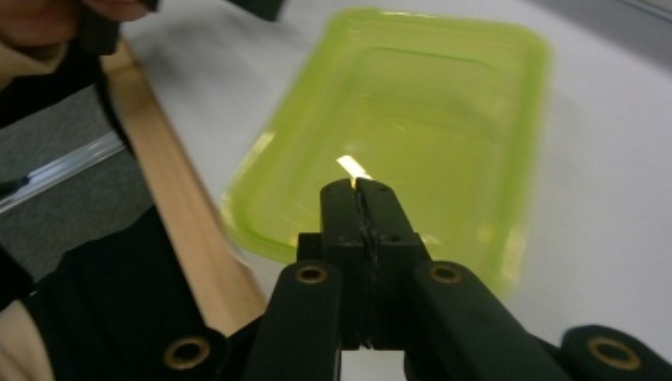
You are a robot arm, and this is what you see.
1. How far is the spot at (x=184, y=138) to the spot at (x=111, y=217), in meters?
approx. 0.926 meters
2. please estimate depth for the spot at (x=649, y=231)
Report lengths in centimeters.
approx. 18.1 centimeters
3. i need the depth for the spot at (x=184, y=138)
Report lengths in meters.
approx. 0.246 meters
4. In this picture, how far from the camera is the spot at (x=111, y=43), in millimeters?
approx. 242 millimeters
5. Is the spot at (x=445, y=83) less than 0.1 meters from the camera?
no
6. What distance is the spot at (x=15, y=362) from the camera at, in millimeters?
approx. 265 millimeters
